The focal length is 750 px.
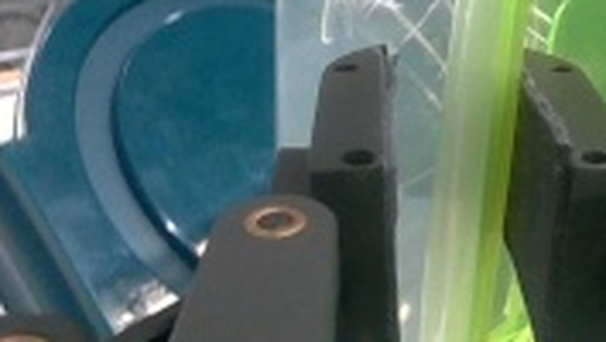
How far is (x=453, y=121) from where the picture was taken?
0.322 ft

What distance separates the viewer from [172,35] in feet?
0.697

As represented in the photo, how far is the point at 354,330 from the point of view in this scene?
0.089m

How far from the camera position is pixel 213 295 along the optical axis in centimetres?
6.8

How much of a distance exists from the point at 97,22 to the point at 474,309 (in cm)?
13.8

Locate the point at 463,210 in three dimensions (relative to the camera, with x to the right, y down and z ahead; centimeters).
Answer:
(2.2, 0.5, 10.0)

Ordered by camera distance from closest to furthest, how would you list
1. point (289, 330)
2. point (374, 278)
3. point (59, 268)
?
point (289, 330) < point (374, 278) < point (59, 268)

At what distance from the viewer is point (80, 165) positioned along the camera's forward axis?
174mm

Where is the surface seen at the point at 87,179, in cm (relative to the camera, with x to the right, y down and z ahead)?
(-4.7, 0.2, 17.3)

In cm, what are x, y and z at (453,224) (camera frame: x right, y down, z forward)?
(2.1, 0.7, 10.1)

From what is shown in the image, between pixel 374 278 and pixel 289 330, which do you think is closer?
pixel 289 330

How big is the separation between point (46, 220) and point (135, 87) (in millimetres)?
47

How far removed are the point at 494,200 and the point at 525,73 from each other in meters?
0.019

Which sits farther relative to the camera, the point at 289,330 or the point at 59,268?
the point at 59,268

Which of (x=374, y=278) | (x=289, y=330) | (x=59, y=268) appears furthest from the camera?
(x=59, y=268)

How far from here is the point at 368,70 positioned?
0.393 ft

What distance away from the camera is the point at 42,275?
0.163 metres

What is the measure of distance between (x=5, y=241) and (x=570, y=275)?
127mm

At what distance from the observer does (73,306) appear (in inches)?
6.26

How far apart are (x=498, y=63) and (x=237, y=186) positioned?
0.108 meters

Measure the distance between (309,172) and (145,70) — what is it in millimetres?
125

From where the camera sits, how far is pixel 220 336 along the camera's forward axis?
0.063 meters
